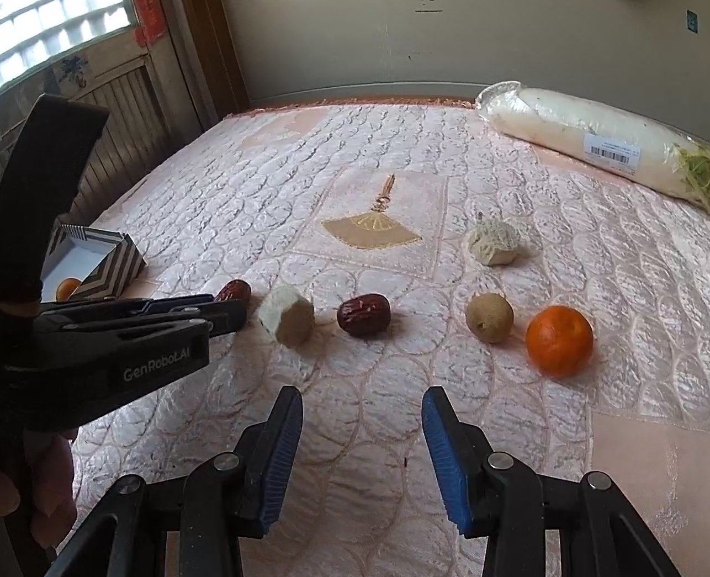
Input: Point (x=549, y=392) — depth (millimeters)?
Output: ~137 mm
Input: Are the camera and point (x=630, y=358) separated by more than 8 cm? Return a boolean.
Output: true
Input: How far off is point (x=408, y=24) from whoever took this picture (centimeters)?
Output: ~52.1 cm
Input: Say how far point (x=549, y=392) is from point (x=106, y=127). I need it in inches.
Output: ~29.1 in
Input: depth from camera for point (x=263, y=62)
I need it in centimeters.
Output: ~66.4 cm
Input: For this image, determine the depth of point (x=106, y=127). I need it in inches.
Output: ~18.2 in
